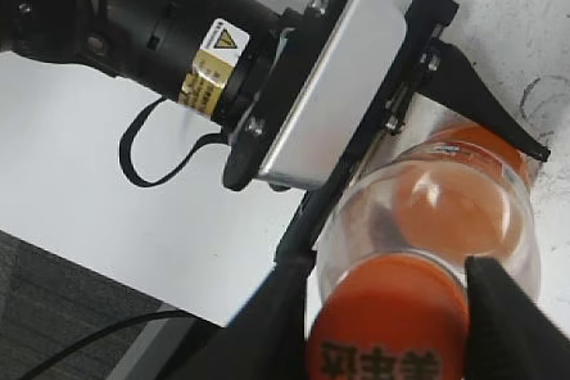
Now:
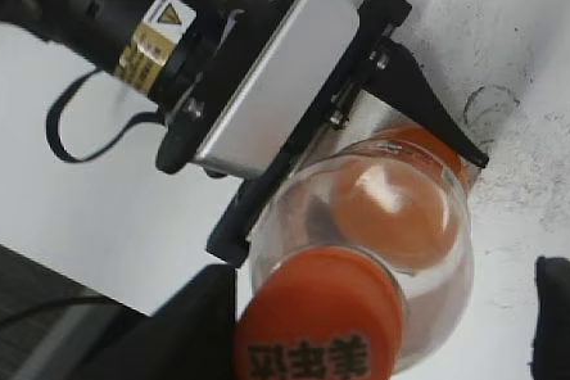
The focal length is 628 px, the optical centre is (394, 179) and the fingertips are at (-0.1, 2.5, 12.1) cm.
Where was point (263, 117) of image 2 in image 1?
[321, 129]
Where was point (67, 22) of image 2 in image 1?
[131, 57]
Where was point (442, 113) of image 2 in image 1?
[498, 109]
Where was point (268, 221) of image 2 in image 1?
[333, 231]
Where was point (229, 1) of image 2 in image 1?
[279, 21]
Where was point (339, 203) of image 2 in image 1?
[401, 209]
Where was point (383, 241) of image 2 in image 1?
[446, 245]
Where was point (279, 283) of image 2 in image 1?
[347, 291]
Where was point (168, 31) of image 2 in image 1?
[225, 55]
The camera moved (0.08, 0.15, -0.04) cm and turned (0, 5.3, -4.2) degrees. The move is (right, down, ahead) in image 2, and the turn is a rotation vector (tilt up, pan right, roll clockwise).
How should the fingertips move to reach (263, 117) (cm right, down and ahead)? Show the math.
Match in image 1: (321, 129)
Lens distortion: small
With the camera's turn undone = (321, 129) rotated by (0, -5.3, 4.2) degrees = (265, 121)
Disparity in y = 121 - 117 = 4 px, too small to triangulate
Estimated depth: about 19.6 cm
Right of the camera = (x - centre x) * depth / focal length = (263 - 394) * 19.6 / 628 = -4.1 cm
Down from the camera = (y - centre y) * depth / focal length = (117 - 179) * 19.6 / 628 = -1.9 cm
Offset = (right, down, depth) - fingertips = (-4.1, -1.9, 19.6) - (-0.1, 2.5, 12.1) = (-4.0, -4.4, 7.5) cm
Between the fingers? no
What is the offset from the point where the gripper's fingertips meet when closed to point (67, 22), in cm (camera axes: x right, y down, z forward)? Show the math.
Match in image 1: (131, 57)
Lens distortion: small
With the camera's turn undone = (131, 57) rotated by (0, -5.3, 4.2) degrees = (70, 30)
Disparity in y = 30 - 22 = 8 px, too small to triangulate
Estimated depth: about 23.8 cm
Right of the camera: about -12.2 cm
Down from the camera: about -5.9 cm
Offset = (right, down, depth) - fingertips = (-12.2, -5.9, 23.8) - (-0.1, 2.5, 12.1) = (-12.1, -8.4, 11.7) cm
Between the fingers? no
